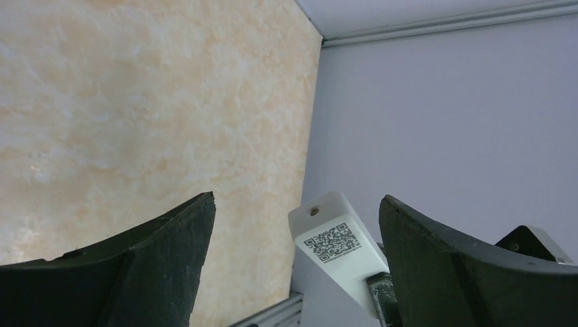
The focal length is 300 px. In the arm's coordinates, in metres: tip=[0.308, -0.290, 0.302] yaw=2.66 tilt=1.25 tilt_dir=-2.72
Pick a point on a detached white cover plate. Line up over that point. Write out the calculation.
Detached white cover plate: pixel (330, 233)
Spot straight below the gripper: (38, 178)
Gap right in the image ≈ 0.019 m
Gap up in the image ≈ -0.019 m
Image right, in the arm's axes = (cos(yaw), sin(yaw)) = (cos(2.66), sin(2.66)) = (-0.886, 0.463)
Image up, in the arm's axes = (-sin(yaw), cos(yaw)) = (-0.463, -0.886)
Move = gap right * image right + gap up * image up = 0.019 * (-0.886, 0.463) + (-0.019) * (-0.463, -0.886) = (-0.008, 0.026) m
Goal = tip + move = (0.308, -0.290) + (-0.008, 0.026) = (0.300, -0.264) m
Distance to move = sqrt((-0.008)^2 + 0.026^2) = 0.027 m
Already lined up (within 0.02 m)? 0.027 >= 0.02, so no
